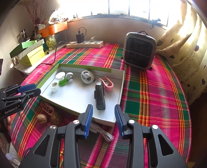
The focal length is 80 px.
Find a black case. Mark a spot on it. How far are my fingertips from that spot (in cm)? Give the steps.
Where the fingertips would meet: pixel (103, 108), depth ≈ 12.9 cm
Black case: pixel (99, 96), depth ≈ 17.1 cm
Ahead = object depth - fingertip depth = 17.1 - 12.9 = 4.2 cm
Right of the fingertips ≈ -0.8 cm
Down from the fingertips ≈ -1.6 cm
Distance = sqrt(ahead^2 + right^2 + down^2) = sqrt(4.2^2 + (-0.8)^2 + (-1.6)^2) = 4.6 cm
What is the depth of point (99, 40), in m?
0.54
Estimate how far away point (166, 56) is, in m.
0.36
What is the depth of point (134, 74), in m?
0.26
